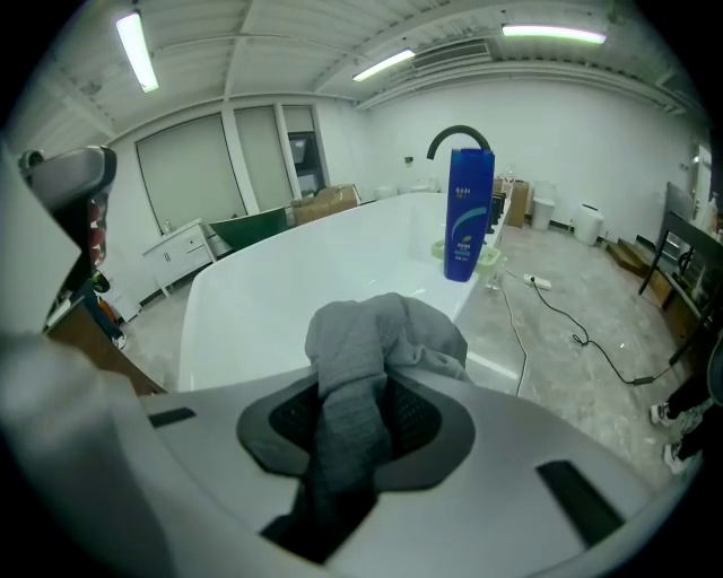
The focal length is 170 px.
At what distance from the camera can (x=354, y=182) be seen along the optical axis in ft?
12.642

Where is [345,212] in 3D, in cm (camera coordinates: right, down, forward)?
(-9.6, -40.4, 91.3)

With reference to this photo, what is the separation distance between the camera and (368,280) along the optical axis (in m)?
1.123

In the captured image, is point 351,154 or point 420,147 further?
point 351,154

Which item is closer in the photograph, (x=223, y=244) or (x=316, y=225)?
(x=316, y=225)

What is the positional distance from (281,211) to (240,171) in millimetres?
1163

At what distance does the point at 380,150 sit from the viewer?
367.0 cm

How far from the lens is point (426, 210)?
1215mm

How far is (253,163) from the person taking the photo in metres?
2.494

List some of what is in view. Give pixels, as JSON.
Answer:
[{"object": "cloth", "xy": [359, 391]}]

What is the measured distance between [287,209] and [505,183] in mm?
3604

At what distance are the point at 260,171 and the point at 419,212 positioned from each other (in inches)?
127.24

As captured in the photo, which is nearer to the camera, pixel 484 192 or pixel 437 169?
pixel 484 192

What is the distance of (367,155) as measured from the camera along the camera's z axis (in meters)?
3.744

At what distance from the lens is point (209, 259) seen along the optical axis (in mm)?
2118

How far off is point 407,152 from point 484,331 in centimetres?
412.9

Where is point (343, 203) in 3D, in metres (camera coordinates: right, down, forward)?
(-0.268, -1.196, 2.371)

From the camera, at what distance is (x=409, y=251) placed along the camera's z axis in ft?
4.450
